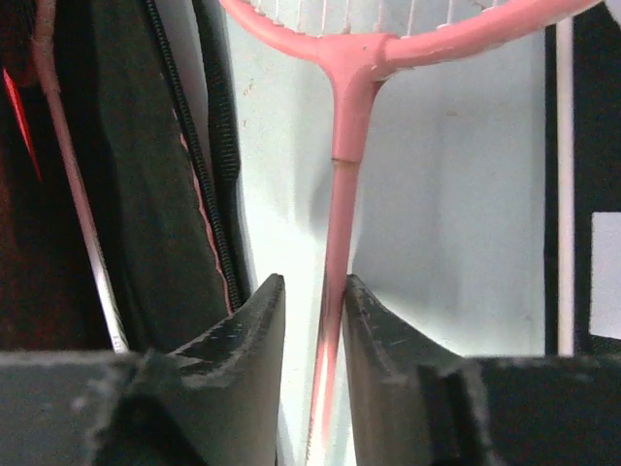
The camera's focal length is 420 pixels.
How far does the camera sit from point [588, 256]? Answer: Estimated at 9.0 cm.
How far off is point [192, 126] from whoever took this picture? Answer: Somewhere near 19.0 cm.
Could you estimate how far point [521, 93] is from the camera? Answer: The camera is 10.5 cm from point [521, 93].
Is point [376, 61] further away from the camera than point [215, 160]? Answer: no
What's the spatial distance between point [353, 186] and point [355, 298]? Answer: It comes to 3.2 cm.
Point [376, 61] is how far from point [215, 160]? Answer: My estimate is 11.2 cm.
